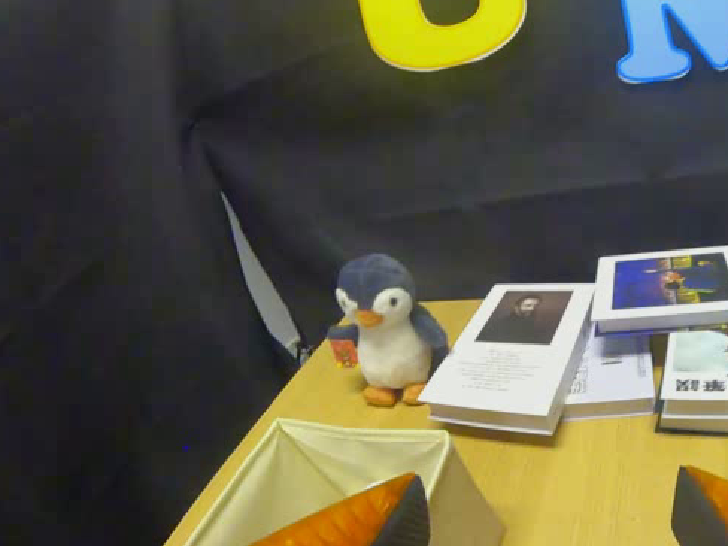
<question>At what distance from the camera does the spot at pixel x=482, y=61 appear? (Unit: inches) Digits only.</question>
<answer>29.0</answer>
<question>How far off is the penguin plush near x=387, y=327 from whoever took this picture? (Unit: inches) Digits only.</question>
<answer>25.6</answer>
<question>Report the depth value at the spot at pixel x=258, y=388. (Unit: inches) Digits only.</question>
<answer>50.3</answer>
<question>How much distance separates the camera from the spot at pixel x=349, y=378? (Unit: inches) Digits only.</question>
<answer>32.4</answer>
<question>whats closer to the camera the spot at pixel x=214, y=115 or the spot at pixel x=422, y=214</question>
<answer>spot at pixel x=422, y=214</answer>
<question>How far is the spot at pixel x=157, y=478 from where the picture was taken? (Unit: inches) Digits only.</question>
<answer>39.7</answer>
